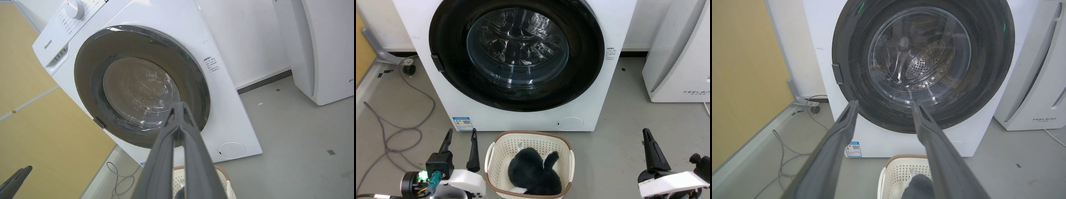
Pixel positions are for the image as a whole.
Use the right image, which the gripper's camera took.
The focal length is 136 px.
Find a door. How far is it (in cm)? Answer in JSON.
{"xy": [988, 69], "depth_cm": 36.7}
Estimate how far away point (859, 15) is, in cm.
31.7
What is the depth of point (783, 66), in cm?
93.1
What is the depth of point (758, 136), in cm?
77.7
